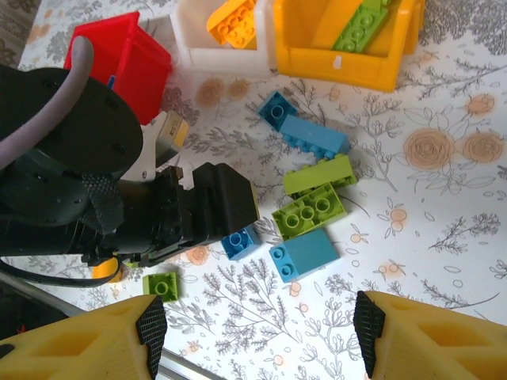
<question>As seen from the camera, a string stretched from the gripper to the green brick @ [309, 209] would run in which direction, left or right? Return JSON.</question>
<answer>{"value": "right"}</answer>
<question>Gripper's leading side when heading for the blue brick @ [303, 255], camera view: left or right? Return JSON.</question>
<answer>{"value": "right"}</answer>
